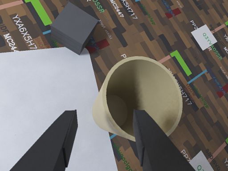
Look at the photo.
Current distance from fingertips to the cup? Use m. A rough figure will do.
roughly 0.11 metres
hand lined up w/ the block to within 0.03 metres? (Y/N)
N
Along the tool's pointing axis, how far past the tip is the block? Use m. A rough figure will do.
About 0.14 metres along the axis.
